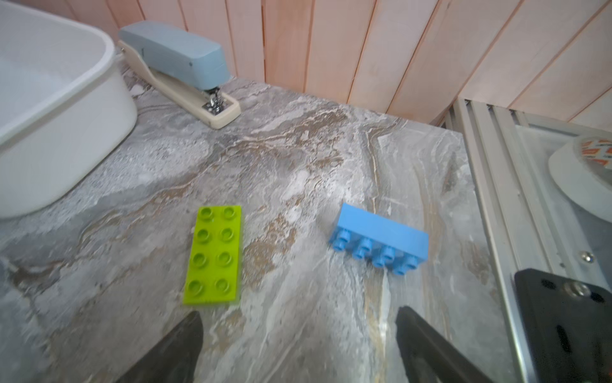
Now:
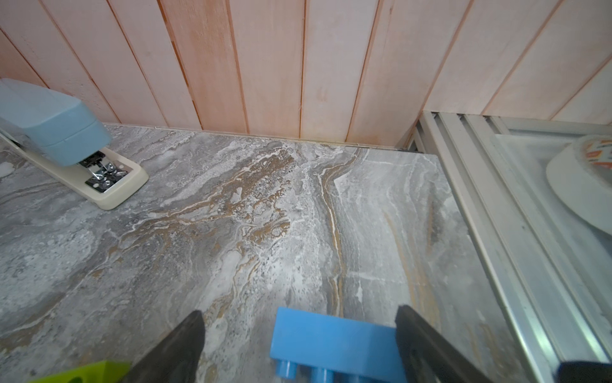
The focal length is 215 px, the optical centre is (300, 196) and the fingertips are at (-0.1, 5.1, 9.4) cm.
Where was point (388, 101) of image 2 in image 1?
[430, 84]
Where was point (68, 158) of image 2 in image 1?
[207, 85]
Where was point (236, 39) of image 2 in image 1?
[314, 11]
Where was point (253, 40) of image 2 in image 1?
[328, 15]
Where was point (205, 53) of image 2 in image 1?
[286, 20]
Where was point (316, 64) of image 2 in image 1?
[375, 43]
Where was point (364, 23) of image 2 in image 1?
[424, 13]
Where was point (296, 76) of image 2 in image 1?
[356, 50]
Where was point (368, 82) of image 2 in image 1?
[416, 65]
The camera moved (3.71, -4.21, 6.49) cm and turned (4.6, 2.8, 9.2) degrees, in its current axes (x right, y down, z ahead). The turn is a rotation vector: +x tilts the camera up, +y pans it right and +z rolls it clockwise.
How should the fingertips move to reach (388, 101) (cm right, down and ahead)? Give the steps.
In image 1: (430, 84)
Lens distortion: small, but non-square pixels can throw off triangulation
Depth by eye ≈ 25.0 cm
Right of the camera ≈ 10.3 cm
Down from the camera ≈ -10.4 cm
From the fingertips = (right, down, depth) - fingertips = (10.3, -10.4, 25.0) - (-0.1, 5.1, 9.4) = (10.4, -15.5, 15.6) cm
Between the fingers? no
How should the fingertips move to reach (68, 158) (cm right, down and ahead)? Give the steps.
In image 1: (207, 85)
Lens distortion: small
Corrected for the turn = (207, 85) rotated by (-4.6, -2.8, -9.2) degrees = (183, 120)
Parallax in x = 183 - 68 = 115 px
Pixels from centre = 183 - 300 = -117 px
Depth = (focal length · move right - pixels from centre · move ahead) / parallax = (215 · 3.71 - (-117) · 6.49) / 115 = (797.65 - (-759.33)) / 115 = 1556.98 / 115 = 13.5 cm
Right of the camera = (x - centre x) · depth / focal length = (68 - 300) · 13.5 / 215 = -14.6 cm
Down from the camera = (y - centre y) · depth / focal length = (158 - 196) · 13.5 / 215 = -2.4 cm
From the fingertips = (right, down, depth) - fingertips = (-14.6, -2.4, 13.5) - (-0.1, 5.1, 9.4) = (-14.5, -7.5, 4.1) cm
Between the fingers? no
